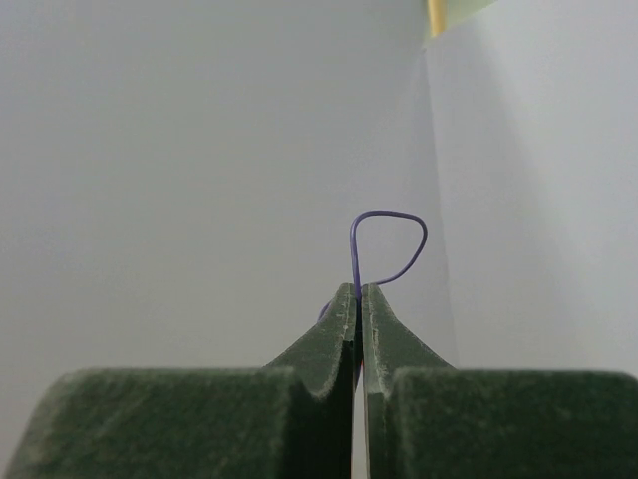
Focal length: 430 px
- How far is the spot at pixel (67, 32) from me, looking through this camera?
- 620 millimetres
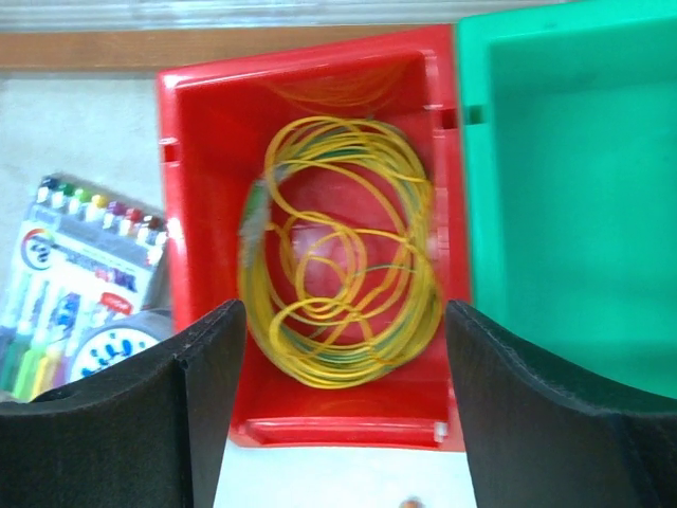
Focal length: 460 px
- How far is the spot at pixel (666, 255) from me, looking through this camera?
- 219 millimetres
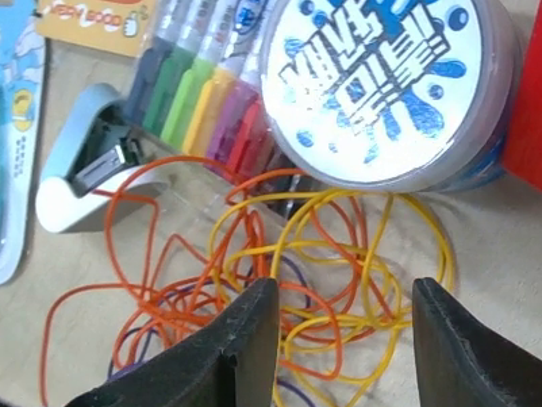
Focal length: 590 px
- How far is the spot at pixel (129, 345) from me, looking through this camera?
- 293 millimetres
